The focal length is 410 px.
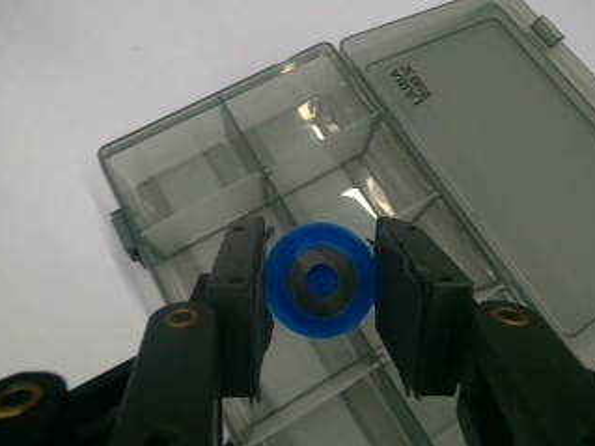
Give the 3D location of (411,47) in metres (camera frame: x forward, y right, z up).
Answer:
(0.243, 0.068, 0.104)

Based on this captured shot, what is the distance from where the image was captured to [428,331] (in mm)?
66

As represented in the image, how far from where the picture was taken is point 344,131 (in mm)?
195

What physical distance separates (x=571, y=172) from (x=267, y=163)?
6.77 inches

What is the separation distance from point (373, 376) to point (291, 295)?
128 mm

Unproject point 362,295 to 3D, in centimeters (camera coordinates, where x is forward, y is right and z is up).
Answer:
(9.3, 1.5, -1.7)

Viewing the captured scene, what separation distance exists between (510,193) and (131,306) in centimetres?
21.3

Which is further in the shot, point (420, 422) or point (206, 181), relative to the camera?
point (206, 181)

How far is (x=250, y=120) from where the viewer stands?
236 millimetres

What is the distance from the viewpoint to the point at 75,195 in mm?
224

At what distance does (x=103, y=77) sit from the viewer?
248 millimetres

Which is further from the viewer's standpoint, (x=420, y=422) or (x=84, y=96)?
(x=84, y=96)

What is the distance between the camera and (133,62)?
252mm

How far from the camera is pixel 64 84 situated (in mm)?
246

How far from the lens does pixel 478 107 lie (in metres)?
0.241

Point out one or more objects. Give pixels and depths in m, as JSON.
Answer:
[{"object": "small blue wheel", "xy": [301, 312], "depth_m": 0.093}]

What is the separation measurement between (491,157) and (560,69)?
3.09 inches

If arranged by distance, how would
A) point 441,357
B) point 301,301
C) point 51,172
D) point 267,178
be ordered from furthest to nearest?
point 51,172 > point 267,178 > point 301,301 > point 441,357
